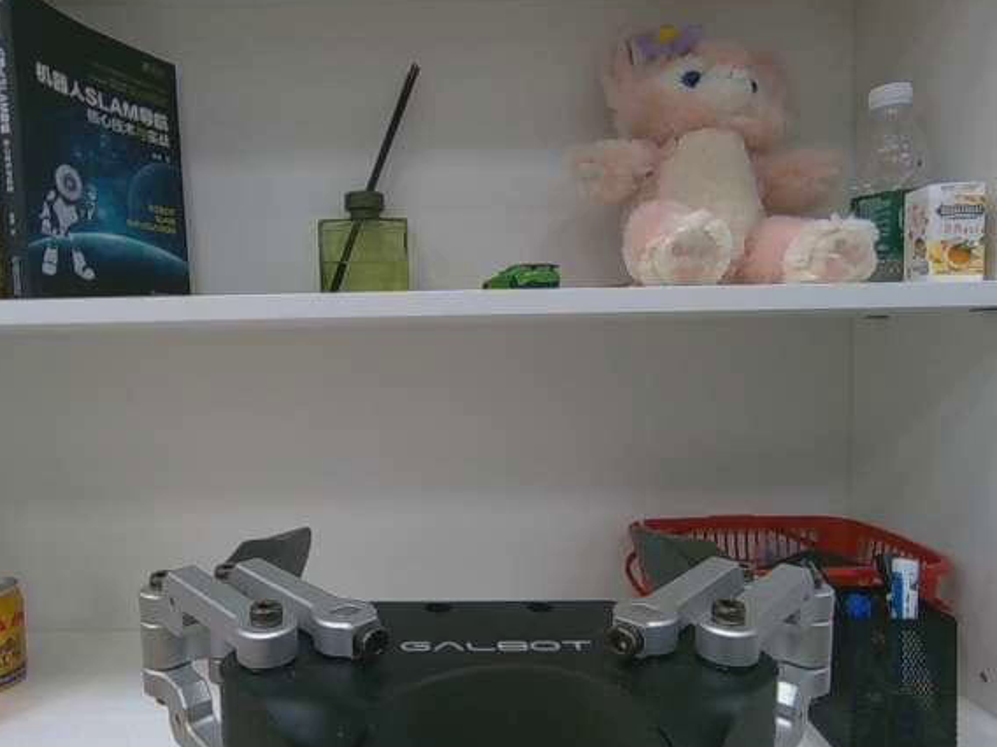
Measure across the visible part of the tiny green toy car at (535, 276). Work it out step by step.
Real span: about 5.0 cm
Opposite edges: (495, 276), (559, 276)
Span in pixels = 559 - 495 = 64 px
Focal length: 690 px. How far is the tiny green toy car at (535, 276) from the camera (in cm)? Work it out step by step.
Depth = focal length * real span / span in pixels = 690 * 5.0 / 64 = 53.9 cm
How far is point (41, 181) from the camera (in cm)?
55.8
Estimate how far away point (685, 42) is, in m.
0.641
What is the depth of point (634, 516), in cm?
73.9
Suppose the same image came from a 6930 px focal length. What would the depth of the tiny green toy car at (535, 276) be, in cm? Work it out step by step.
Depth = focal length * real span / span in pixels = 6930 * 5.0 / 64 = 541.4 cm
